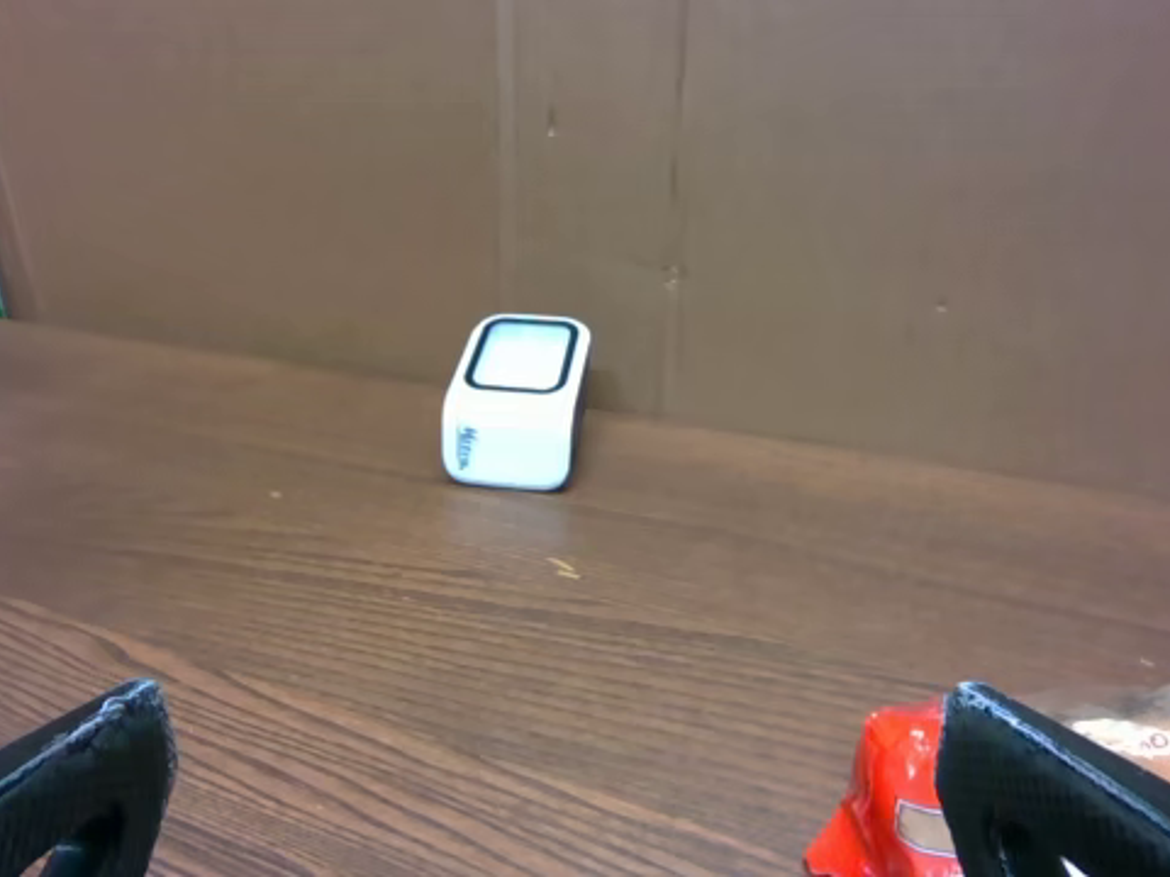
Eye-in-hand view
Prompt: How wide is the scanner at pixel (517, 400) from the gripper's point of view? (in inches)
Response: Approx. 3.7 in.

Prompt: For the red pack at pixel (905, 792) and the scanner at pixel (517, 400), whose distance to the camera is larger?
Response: The scanner.

